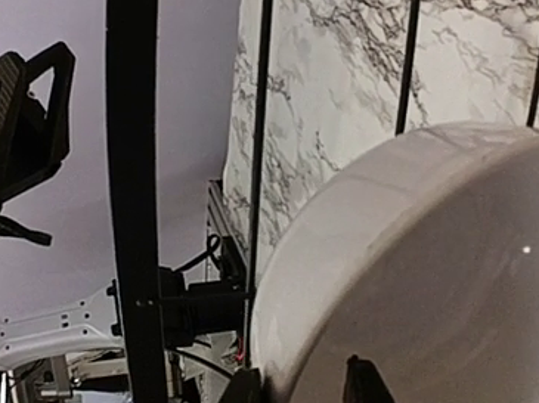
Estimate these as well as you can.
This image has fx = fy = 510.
- lateral move to align with the white bowl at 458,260: 5 cm to the right.
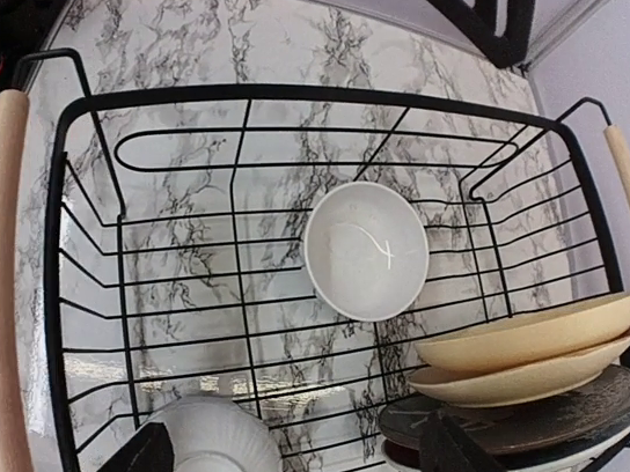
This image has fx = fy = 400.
- lateral move to align with the white bowl at 365,246: 7 cm to the right.
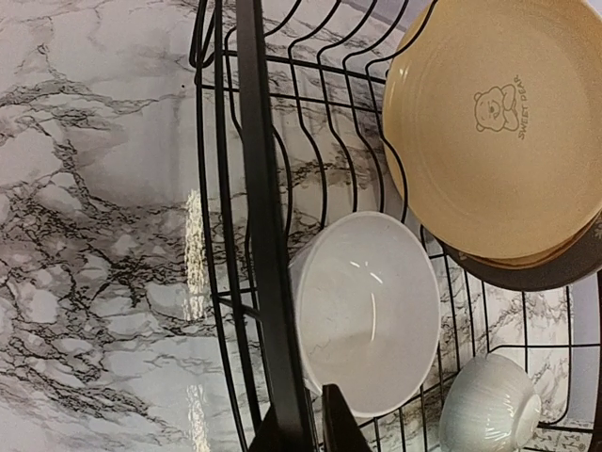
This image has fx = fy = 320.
- lateral move to align with the pale yellow plate at 492,110: 12 cm to the right.
